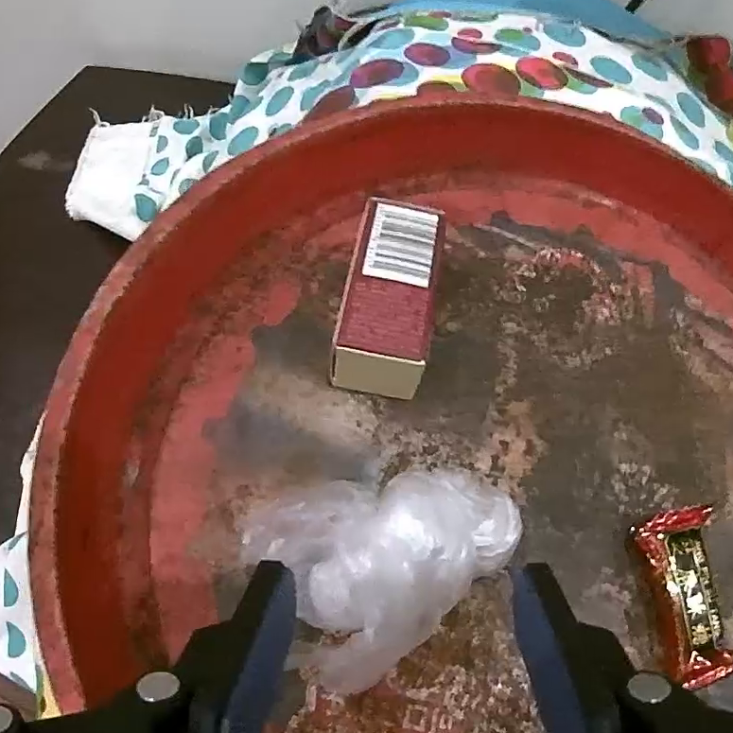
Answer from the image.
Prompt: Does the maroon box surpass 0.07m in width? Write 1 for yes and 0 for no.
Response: 0

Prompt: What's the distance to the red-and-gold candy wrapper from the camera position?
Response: 0.165m

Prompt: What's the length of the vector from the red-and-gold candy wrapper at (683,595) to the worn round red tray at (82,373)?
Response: 0.196m

